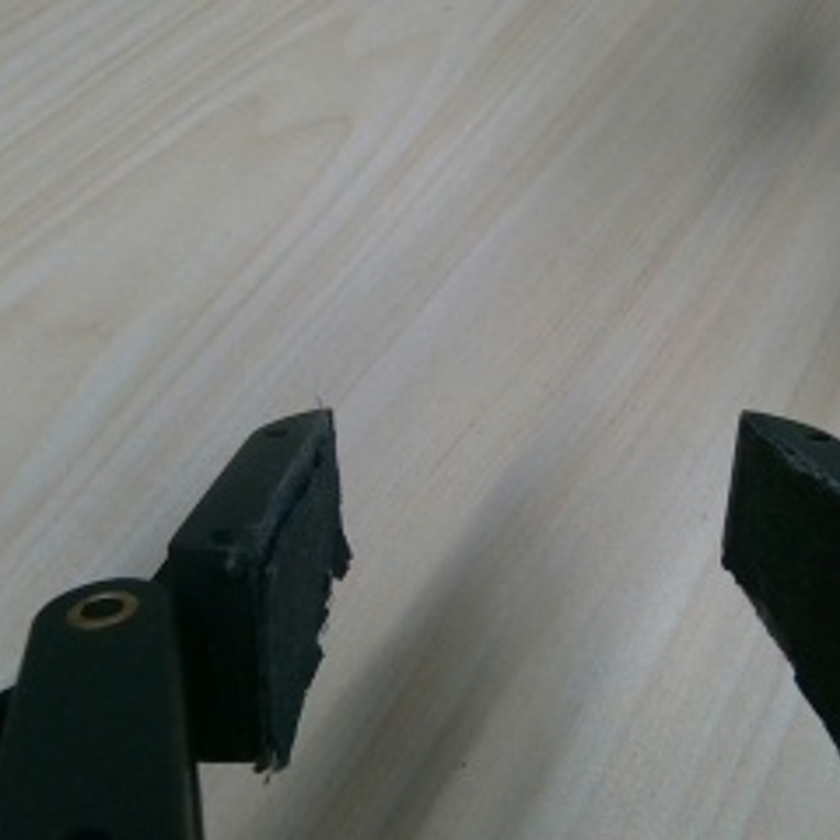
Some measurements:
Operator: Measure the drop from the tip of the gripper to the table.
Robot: ~46 mm
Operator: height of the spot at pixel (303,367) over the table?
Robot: ~0 mm
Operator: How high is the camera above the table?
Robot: ~148 mm
